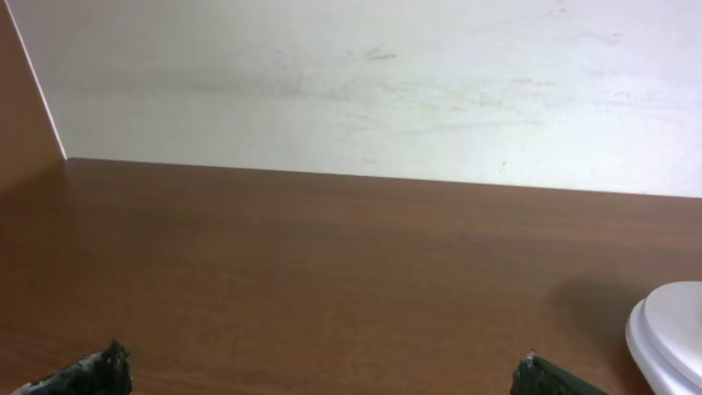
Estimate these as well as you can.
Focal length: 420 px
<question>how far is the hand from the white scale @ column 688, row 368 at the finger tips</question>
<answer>Roughly 29.5 cm.</answer>
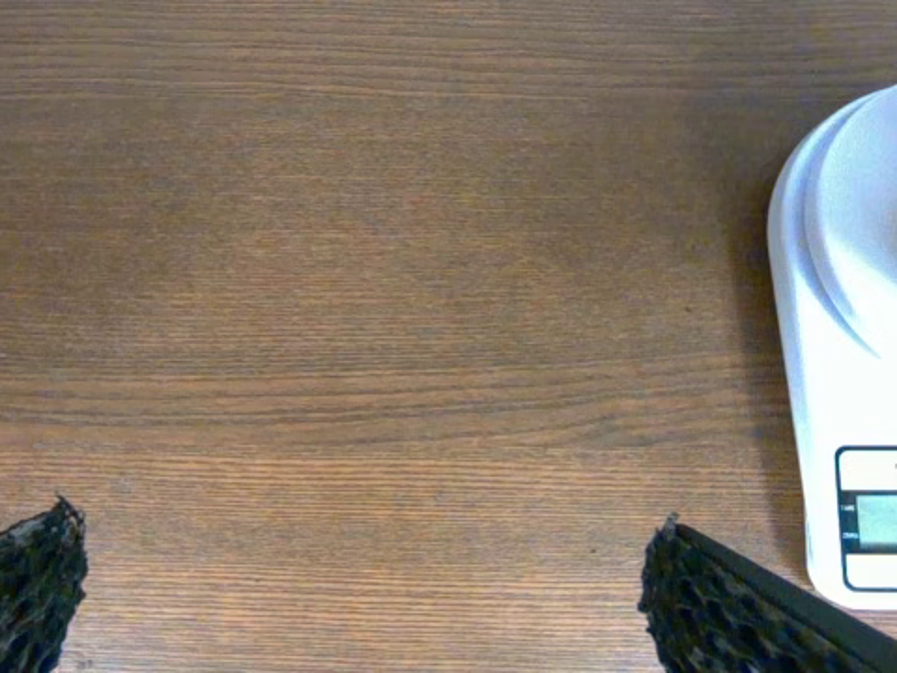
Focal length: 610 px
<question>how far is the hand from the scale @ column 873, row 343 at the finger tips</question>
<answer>Roughly 24.9 cm.</answer>
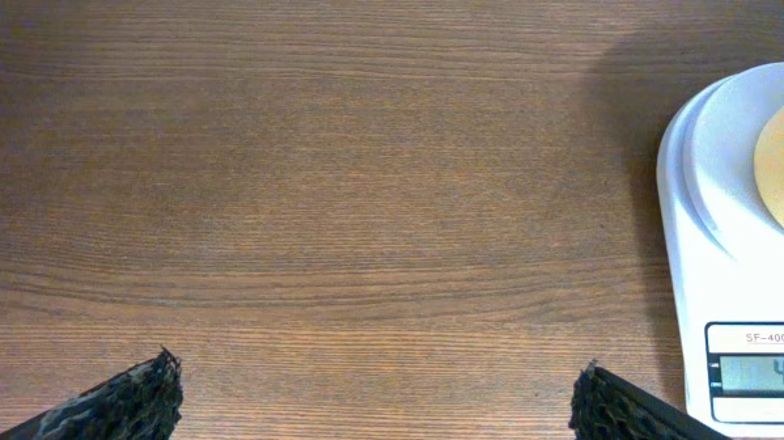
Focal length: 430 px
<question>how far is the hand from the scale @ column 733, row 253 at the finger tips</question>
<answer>Roughly 25.0 cm.</answer>
